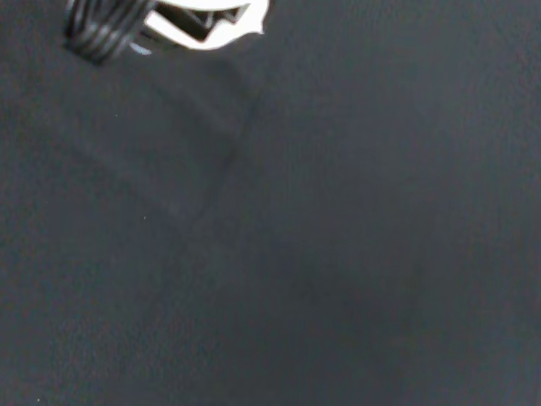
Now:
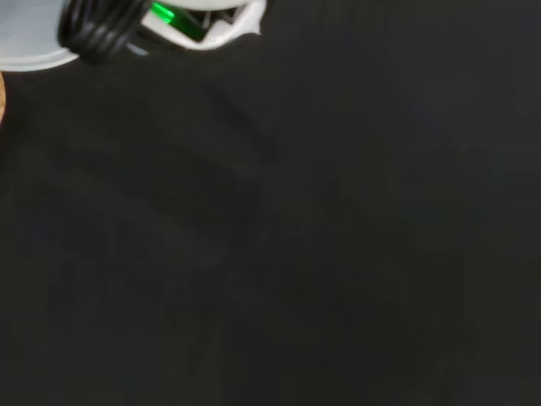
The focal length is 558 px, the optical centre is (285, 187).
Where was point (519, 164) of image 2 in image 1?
[493, 161]
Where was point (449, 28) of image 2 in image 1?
[445, 15]
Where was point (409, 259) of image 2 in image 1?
[379, 243]
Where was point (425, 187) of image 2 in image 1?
[402, 173]
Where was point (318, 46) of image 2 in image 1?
[315, 12]
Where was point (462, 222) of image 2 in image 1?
[433, 212]
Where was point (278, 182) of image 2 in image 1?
[259, 149]
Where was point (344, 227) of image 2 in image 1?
[320, 204]
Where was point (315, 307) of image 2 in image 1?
[283, 282]
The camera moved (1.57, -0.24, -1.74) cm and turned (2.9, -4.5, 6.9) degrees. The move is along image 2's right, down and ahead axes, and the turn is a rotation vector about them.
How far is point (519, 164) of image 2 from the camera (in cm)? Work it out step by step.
Same point in image 1: (493, 161)
Lens distortion: small
Corrected for the turn = (493, 161) rotated by (-2.9, 4.5, -6.9) degrees = (541, 161)
Parallax in x = 541 − 519 = 22 px
Pixels from centre = 541 − 285 = 256 px
Depth = (focal length × move right − pixels from centre × move ahead) ÷ parallax = (558 × 1.57 − 256 × (-1.74)) ÷ 22 = (876.06 − (-445.44)) ÷ 22 = 1321.5 ÷ 22 = 60.1 cm
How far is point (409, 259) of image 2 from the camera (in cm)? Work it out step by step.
Same point in image 1: (379, 243)
Lens distortion: small
Corrected for the turn = (379, 243) rotated by (-2.9, 4.5, -6.9) degrees = (433, 258)
Parallax in x = 433 − 409 = 24 px
Pixels from centre = 433 − 285 = 148 px
Depth = (focal length × move right − pixels from centre × move ahead) ÷ parallax = (558 × 1.57 − 148 × (-1.74)) ÷ 24 = (876.06 − (-257.52)) ÷ 24 = 1133.58 ÷ 24 = 47.2 cm
